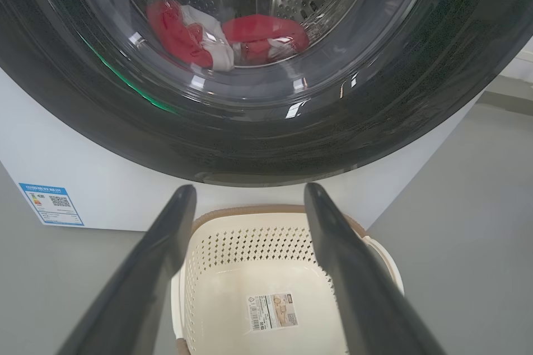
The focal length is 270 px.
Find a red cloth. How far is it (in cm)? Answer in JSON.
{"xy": [181, 38], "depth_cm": 31.0}
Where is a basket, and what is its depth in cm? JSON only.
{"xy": [253, 301], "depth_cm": 46.6}
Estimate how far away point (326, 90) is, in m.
0.33
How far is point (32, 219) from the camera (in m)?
0.46
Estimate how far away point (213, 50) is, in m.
0.32
